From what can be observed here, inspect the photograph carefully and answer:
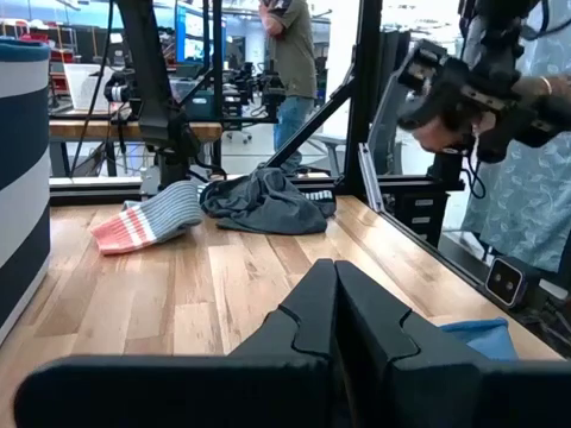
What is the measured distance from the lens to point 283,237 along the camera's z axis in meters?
0.644

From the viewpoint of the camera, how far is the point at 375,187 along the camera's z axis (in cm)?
81.7

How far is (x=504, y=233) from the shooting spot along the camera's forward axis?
8.325 ft

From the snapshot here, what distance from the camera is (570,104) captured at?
40.2 centimetres

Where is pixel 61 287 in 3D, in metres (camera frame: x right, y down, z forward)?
(-0.275, 0.090, 0.482)

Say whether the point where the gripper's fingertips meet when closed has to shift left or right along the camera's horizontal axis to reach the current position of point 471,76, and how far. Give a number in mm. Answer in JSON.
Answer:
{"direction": "right", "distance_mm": 176}

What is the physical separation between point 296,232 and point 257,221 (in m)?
0.070

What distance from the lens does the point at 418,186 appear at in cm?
96.3

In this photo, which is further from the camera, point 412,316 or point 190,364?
point 412,316

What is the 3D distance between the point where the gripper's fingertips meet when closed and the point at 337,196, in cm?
77.1

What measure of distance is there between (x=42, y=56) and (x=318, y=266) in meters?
0.420

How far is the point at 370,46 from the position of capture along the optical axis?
78.5 centimetres

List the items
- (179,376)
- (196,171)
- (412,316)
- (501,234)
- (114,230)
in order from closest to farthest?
(179,376)
(412,316)
(114,230)
(196,171)
(501,234)

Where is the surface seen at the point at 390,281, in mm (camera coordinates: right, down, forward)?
(144, 92, 519)

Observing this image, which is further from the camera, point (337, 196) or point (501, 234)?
point (501, 234)

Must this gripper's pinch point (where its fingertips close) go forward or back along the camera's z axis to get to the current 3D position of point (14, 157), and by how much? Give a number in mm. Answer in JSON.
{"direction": "forward", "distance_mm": 242}

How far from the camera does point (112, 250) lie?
560mm

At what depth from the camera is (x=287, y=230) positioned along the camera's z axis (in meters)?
0.655

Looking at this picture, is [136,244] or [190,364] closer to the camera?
[190,364]

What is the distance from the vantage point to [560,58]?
1.980m

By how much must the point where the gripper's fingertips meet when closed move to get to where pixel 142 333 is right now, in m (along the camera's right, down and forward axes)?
(-0.163, 0.103, 0.293)

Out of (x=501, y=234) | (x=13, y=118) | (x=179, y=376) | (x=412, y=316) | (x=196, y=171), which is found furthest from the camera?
(x=501, y=234)

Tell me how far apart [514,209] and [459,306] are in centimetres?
234.3

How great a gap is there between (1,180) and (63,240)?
0.303m

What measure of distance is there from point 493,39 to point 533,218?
2.312m

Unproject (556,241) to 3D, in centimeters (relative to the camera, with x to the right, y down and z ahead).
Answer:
(157.1, 16.3, 214.5)

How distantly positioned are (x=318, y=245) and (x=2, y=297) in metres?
0.406
